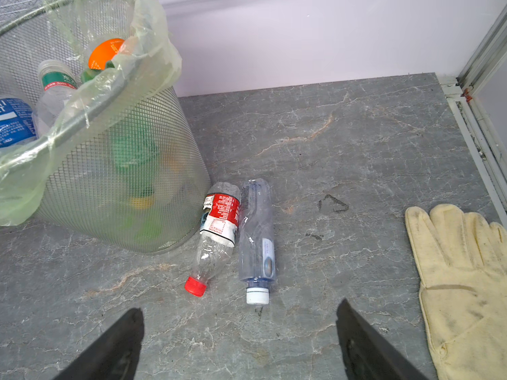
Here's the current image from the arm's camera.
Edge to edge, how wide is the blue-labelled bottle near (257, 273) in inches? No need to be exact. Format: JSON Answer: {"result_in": 2}
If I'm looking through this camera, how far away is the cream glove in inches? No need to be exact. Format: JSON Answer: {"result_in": 11}
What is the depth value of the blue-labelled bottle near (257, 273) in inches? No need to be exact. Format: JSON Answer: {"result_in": 13}
